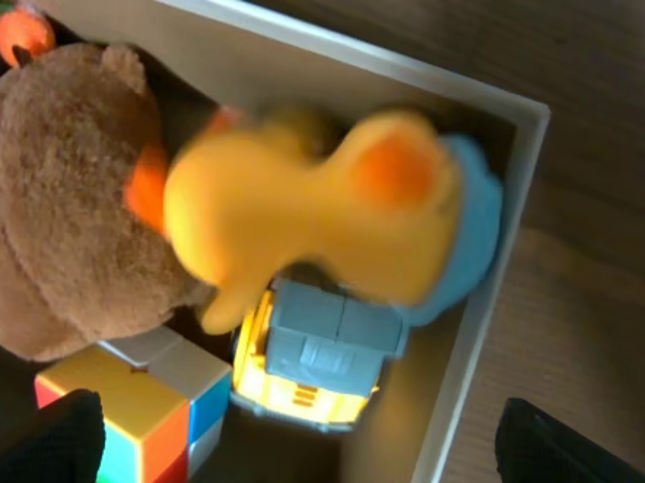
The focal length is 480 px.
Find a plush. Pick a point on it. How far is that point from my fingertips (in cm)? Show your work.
Where the fingertips would meet: at (292, 434), depth: about 9.5 cm
Plush: at (75, 279), depth: about 14.5 cm
Ahead = object depth - fingertip depth = 14.5 - 9.5 = 5.0 cm
Right of the fingertips: about -6.7 cm
Down from the fingertips: about -2.9 cm
Distance = sqrt(ahead^2 + right^2 + down^2) = sqrt(5.0^2 + (-6.7)^2 + (-2.9)^2) = 8.8 cm
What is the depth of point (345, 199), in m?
0.129
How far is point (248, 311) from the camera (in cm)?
14.8
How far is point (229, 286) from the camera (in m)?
0.144
